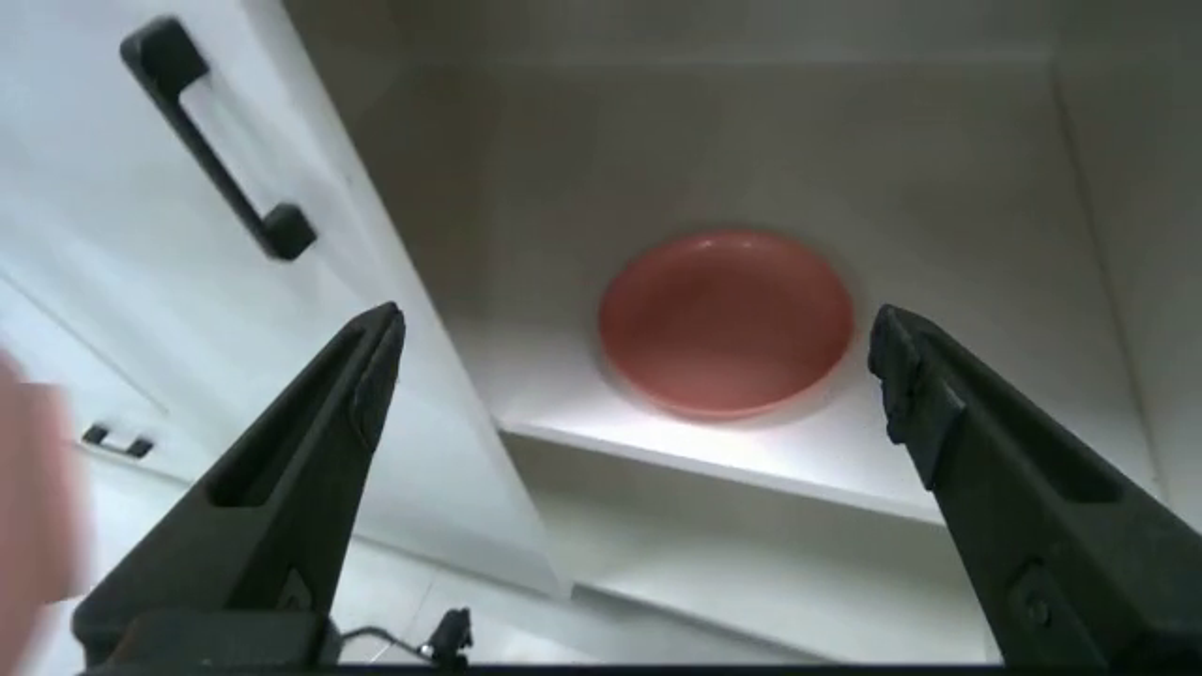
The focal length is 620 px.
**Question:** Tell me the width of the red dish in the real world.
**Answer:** 167 mm.

